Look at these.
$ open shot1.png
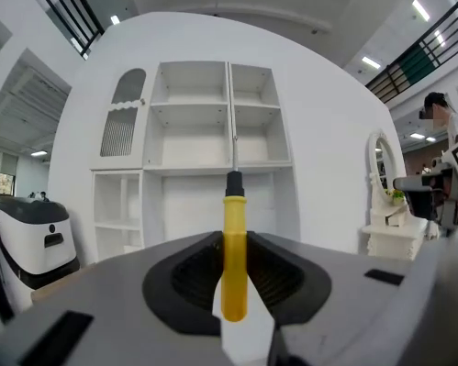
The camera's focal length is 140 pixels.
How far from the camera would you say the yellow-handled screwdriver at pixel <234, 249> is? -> 4.0 inches
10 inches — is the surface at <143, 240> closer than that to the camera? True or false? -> false
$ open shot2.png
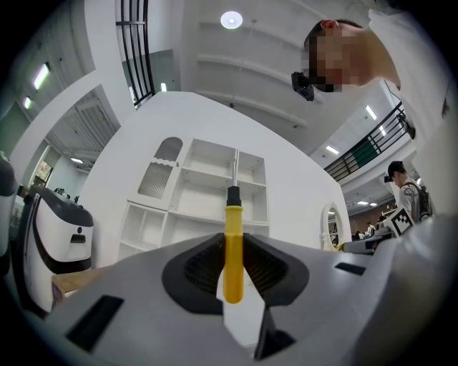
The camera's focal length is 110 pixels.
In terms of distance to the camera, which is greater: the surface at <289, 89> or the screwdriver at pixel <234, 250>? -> the surface at <289, 89>
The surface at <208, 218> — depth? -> 25.6 inches
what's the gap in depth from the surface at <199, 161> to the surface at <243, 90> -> 100.2 inches
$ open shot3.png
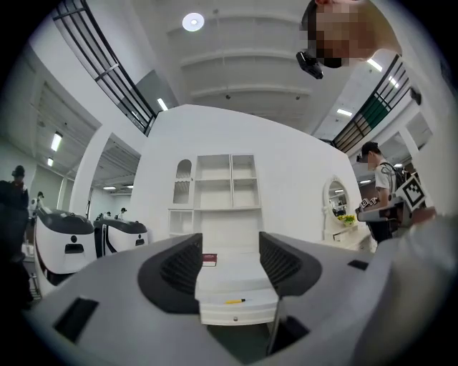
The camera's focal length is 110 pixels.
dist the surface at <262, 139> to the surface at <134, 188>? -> 92.8 inches
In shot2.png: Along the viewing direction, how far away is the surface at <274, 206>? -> 42.5 inches
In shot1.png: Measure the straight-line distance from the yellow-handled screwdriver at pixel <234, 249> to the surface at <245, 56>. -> 56.7 inches
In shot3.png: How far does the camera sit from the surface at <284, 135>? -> 63.7 inches
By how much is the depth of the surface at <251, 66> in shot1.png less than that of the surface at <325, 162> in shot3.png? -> 29.6 inches
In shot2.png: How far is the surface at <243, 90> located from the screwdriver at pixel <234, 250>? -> 205.9 inches
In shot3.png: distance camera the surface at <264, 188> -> 53.4 inches
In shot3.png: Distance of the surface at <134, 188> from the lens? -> 60.8 inches
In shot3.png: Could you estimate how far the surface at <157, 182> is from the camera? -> 60.2 inches
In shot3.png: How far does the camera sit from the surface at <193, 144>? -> 66.7 inches
